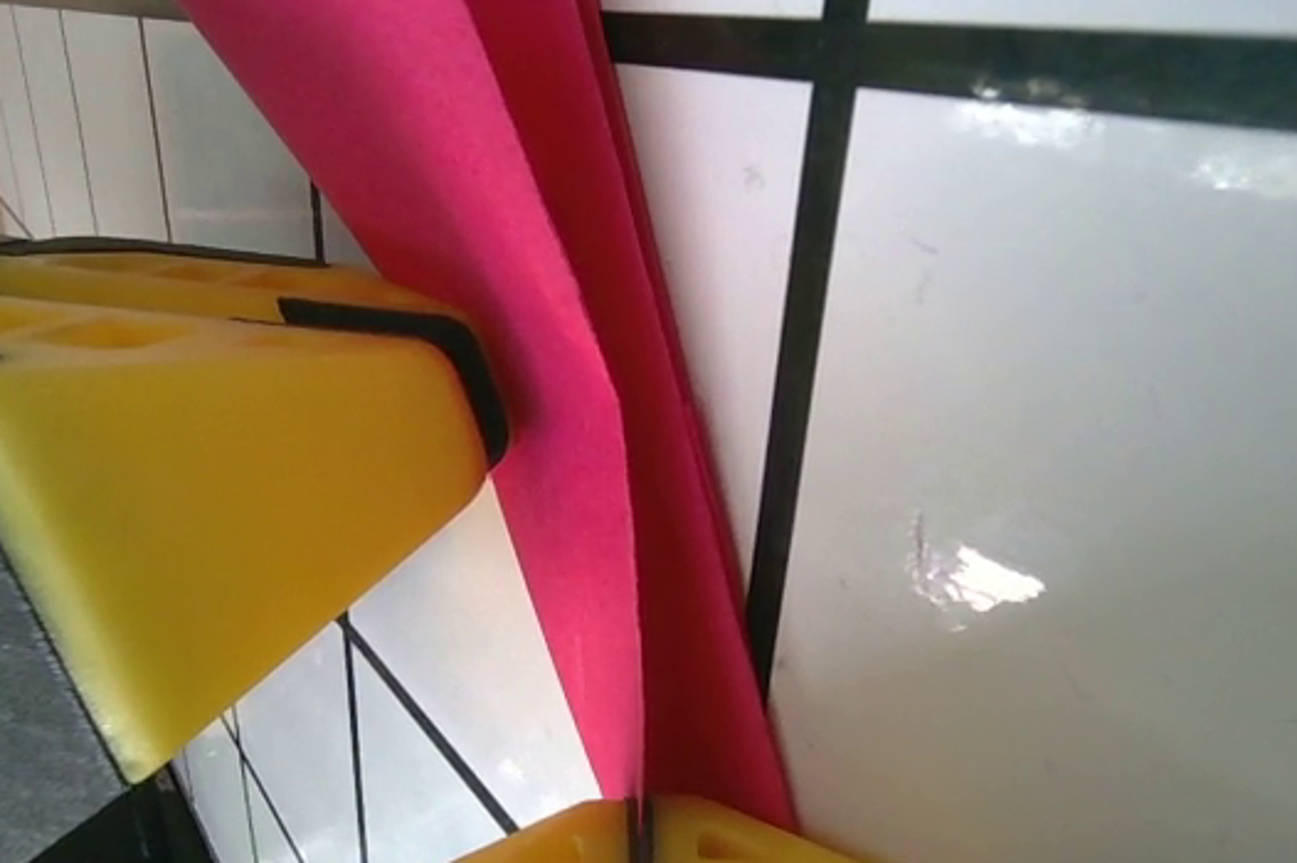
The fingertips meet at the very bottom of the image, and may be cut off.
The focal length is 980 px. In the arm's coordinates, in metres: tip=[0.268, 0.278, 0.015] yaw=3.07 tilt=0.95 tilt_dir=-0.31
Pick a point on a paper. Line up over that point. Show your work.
Paper: pixel (403, 33)
Where the gripper would land: (699, 827)
Gap right in the picture: about -0.021 m
Gap up in the picture: about 0.076 m
Picture right, in the arm's axes = (cos(yaw), sin(yaw)) = (cos(3.07), sin(3.07)) = (-0.997, 0.072)
Picture up, in the arm's axes = (-sin(yaw), cos(yaw)) = (-0.072, -0.997)
Move = gap right * picture right + gap up * picture up = -0.021 * (-0.997, 0.072) + 0.076 * (-0.072, -0.997) = (0.015, -0.077) m
Target = tip + move = (0.268, 0.278) + (0.015, -0.077) = (0.283, 0.201) m
Length of the move = sqrt(0.015^2 + (-0.077)^2) = 0.078 m
Lined up to begin with (within 0.02 m)? 0.078 >= 0.02, so no
